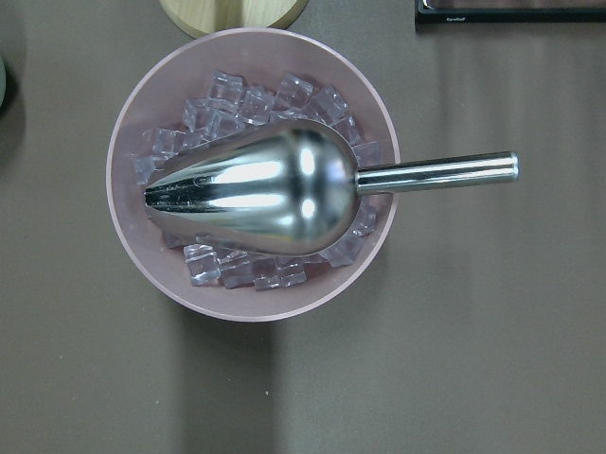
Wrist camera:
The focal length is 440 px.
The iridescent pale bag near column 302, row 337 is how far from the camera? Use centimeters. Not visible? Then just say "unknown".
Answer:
unknown
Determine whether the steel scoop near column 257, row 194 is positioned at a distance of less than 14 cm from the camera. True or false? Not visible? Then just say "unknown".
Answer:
False.
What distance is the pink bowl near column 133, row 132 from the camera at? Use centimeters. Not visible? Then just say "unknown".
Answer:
Somewhere near 31.2 cm.
